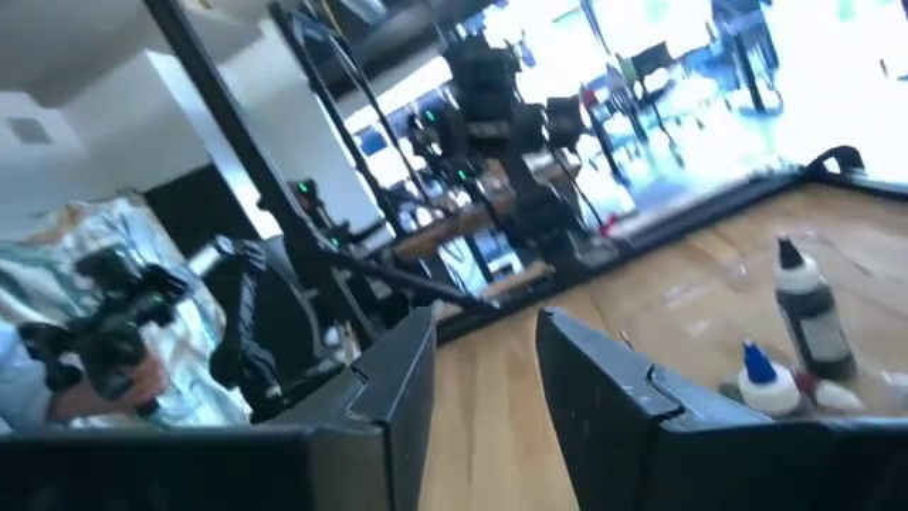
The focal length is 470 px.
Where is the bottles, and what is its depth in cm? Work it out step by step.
Position in the image: (795, 320)
Endpoints: (784, 236), (832, 379)
Size in the image = √((832 − 784)² + (379 − 236)²) = 151 px
Physical size ≈ 11.8 cm
Depth = focal length × physical size / size in the image = 470 × 11.8 / 151 = 36.7 cm
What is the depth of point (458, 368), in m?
0.672
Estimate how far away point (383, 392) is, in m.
0.067
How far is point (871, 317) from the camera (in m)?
0.392
